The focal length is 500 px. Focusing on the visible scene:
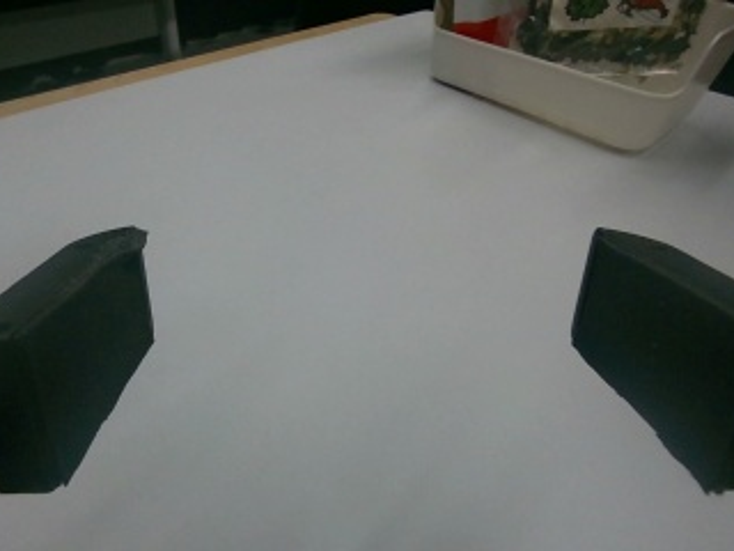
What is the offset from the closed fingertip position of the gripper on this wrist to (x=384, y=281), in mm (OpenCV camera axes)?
(12, 8, 164)

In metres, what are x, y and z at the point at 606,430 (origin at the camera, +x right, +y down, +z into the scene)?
(0.101, 0.066, 0.218)

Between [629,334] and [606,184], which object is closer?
[629,334]

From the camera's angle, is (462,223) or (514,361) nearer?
(514,361)

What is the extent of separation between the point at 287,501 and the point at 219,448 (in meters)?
0.034

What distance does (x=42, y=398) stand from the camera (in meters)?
0.062

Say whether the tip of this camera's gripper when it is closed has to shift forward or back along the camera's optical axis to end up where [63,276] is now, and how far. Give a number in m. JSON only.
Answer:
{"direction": "back", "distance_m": 0.036}

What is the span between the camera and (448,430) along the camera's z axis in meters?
0.207

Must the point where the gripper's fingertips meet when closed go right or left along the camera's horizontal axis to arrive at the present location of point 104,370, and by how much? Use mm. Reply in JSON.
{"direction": "left", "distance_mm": 39}

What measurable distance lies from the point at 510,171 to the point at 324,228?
161 mm

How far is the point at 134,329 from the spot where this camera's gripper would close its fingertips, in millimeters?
47

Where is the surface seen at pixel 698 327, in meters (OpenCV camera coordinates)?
(0.047, 0.007, 0.074)

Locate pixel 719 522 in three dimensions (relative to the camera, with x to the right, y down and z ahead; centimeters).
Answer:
(13.1, 9.2, 19.3)

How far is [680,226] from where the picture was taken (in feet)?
1.130

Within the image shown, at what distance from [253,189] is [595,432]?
23.7 cm

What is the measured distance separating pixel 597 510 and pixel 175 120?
375 millimetres

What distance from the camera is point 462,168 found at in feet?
1.226

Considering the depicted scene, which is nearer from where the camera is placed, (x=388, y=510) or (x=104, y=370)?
(x=104, y=370)

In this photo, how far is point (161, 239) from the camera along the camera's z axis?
0.910 ft

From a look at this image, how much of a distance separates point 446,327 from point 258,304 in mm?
95

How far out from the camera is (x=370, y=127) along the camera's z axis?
16.21 inches

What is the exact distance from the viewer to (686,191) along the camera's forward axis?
15.00 inches

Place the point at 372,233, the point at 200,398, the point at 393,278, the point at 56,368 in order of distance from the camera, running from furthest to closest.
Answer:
1. the point at 372,233
2. the point at 393,278
3. the point at 200,398
4. the point at 56,368

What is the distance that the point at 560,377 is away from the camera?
236 millimetres

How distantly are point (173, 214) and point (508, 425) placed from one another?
220mm

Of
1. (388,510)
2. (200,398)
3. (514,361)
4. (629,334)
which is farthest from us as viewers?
(514,361)

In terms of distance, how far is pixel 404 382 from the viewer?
8.78 inches
